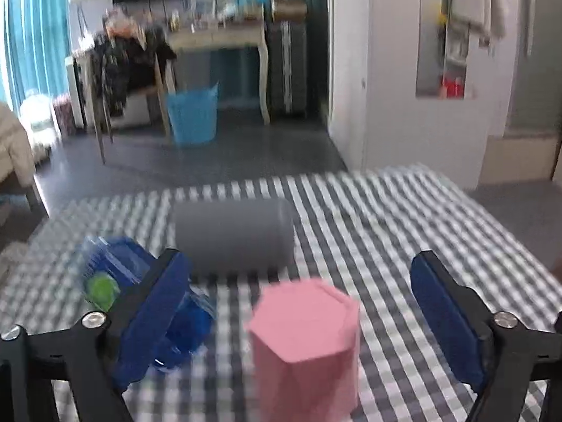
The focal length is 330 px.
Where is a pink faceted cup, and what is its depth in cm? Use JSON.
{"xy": [308, 354], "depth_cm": 11.8}
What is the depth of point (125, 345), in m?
0.06
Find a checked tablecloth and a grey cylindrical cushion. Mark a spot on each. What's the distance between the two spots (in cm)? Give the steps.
Checked tablecloth: at (363, 217), depth ≈ 36.7 cm
Grey cylindrical cushion: at (234, 236), depth ≈ 26.1 cm
Gap in the image plane ≈ 12.8 cm
Depth gap = 36.7 − 26.1 = 10.6 cm
Distance = √(gap in the image plane² + depth gap²) = √(12.8² + 10.6²) = 16.6 cm
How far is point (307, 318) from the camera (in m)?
0.14
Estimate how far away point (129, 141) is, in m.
2.08
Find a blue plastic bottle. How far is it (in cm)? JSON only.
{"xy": [126, 275], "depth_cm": 19.3}
